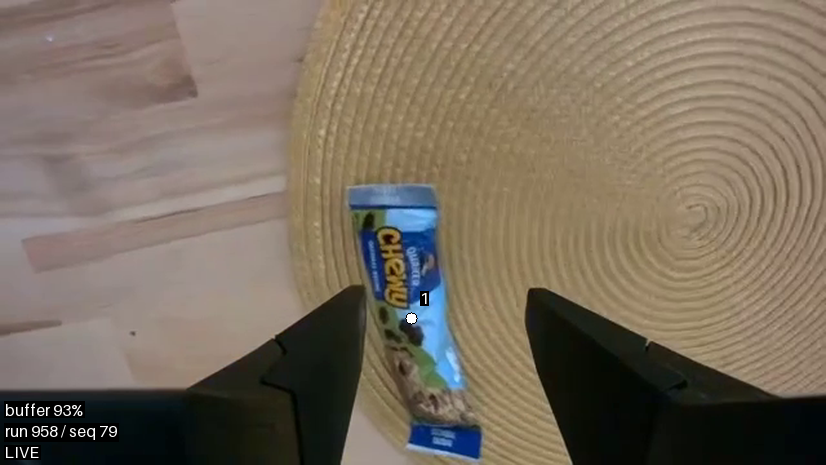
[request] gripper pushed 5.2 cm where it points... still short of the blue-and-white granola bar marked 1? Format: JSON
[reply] {"value": true}
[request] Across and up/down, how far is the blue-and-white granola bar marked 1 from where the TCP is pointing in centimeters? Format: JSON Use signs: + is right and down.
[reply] {"right_cm": -1.3, "down_cm": 4.3}
